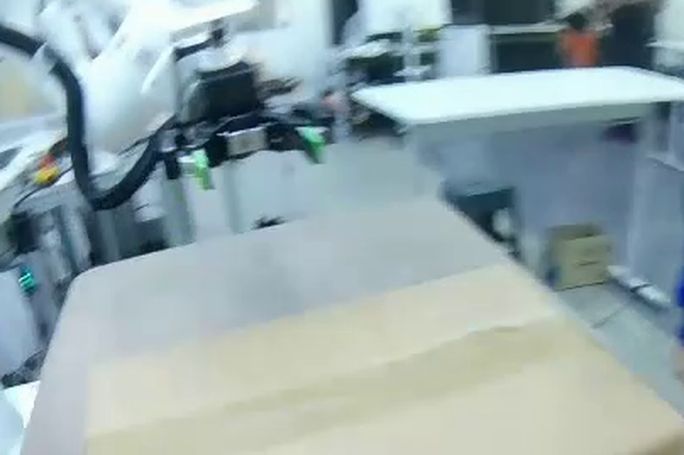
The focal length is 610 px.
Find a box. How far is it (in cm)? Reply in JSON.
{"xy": [579, 249], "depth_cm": 238.0}
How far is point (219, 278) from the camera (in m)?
0.795
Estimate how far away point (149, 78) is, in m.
0.541
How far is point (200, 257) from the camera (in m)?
0.861
